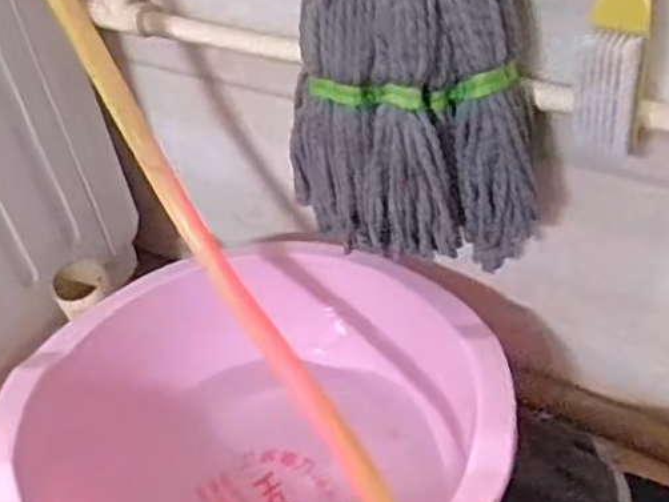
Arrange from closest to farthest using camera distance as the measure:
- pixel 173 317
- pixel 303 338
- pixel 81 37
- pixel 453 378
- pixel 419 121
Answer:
pixel 419 121 < pixel 81 37 < pixel 453 378 < pixel 173 317 < pixel 303 338

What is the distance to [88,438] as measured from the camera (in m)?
0.68

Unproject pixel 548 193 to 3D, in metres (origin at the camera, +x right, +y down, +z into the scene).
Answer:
(0.176, -0.047, 0.660)

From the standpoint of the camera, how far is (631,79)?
470mm

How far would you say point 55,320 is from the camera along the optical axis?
787 mm

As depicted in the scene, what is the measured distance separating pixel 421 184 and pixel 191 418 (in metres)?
0.35

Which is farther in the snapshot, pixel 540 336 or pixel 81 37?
pixel 540 336

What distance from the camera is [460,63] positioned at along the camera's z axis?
1.666ft

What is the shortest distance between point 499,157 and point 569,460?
33.8 cm

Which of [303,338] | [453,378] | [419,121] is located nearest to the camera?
[419,121]

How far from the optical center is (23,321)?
0.76 meters

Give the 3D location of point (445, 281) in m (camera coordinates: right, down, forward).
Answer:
(0.105, 0.029, 0.760)

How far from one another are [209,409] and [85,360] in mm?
134

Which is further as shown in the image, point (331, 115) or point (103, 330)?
point (103, 330)

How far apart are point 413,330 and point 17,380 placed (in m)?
0.33

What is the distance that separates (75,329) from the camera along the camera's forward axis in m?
0.72

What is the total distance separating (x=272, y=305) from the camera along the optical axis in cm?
89.4

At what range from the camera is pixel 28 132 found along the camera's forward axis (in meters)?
0.72

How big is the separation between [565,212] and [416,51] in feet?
0.79

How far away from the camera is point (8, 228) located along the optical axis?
0.72 meters

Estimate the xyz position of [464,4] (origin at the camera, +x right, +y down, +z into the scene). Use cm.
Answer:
(7.8, -14.6, 48.6)

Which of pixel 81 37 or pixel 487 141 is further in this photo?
pixel 81 37

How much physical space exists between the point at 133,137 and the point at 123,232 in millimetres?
220
